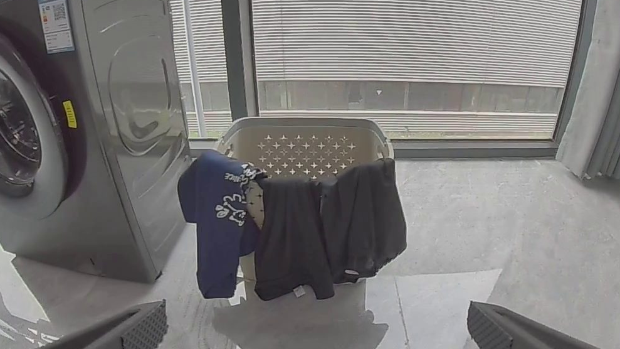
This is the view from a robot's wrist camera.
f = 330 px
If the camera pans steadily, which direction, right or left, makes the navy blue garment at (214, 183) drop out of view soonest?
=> right
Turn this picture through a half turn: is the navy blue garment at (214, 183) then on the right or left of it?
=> right
